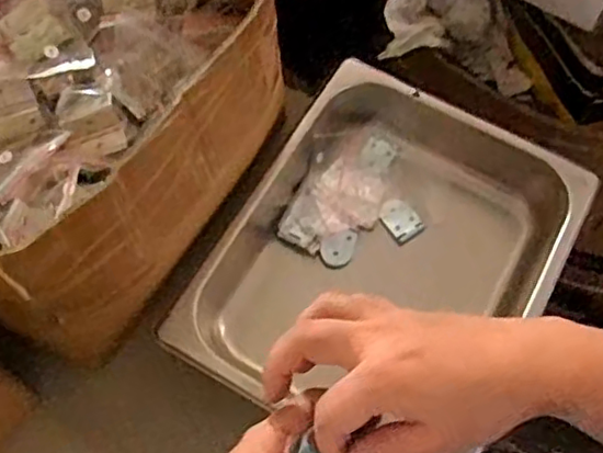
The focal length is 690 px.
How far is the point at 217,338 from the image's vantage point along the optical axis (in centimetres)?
59.1

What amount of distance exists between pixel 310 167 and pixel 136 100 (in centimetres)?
18.8

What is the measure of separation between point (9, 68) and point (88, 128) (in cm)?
8.1

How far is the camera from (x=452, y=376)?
0.333 metres

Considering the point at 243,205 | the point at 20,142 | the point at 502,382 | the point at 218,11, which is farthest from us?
the point at 243,205

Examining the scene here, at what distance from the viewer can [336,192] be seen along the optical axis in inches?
25.53

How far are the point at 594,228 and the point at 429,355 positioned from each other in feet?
1.872

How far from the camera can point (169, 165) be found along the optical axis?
1.476 feet

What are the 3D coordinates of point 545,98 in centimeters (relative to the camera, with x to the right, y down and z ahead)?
(26.5, -14.0, 74.9)

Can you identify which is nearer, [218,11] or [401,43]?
[218,11]

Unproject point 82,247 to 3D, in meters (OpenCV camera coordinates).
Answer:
(-0.134, 0.013, 0.426)

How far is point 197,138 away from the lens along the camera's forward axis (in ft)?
1.539

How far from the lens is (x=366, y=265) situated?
647 millimetres

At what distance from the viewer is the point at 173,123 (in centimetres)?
43.3

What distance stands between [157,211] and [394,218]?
10.21 inches

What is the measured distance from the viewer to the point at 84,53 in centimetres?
51.9

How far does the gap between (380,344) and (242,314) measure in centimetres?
32.2

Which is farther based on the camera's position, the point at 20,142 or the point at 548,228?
the point at 548,228

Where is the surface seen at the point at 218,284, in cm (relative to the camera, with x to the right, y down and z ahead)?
(-7.1, 5.0, 59.7)

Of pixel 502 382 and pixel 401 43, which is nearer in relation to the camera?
pixel 502 382

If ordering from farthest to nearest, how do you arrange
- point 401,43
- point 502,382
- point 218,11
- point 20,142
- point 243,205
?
point 401,43, point 243,205, point 218,11, point 20,142, point 502,382

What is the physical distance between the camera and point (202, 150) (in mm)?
489

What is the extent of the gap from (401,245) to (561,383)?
12.37 inches
